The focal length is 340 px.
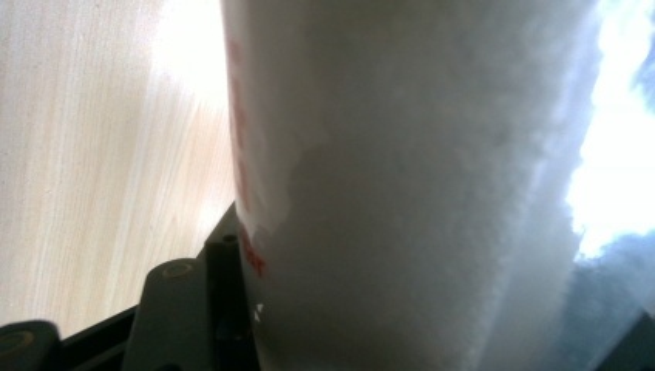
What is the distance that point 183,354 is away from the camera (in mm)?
52

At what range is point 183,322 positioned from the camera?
59 mm

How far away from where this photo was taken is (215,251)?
0.259ft

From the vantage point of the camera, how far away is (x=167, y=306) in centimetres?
6.2

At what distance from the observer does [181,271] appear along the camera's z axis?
0.073 metres

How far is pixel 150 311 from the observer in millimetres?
61

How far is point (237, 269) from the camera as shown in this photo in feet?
0.254
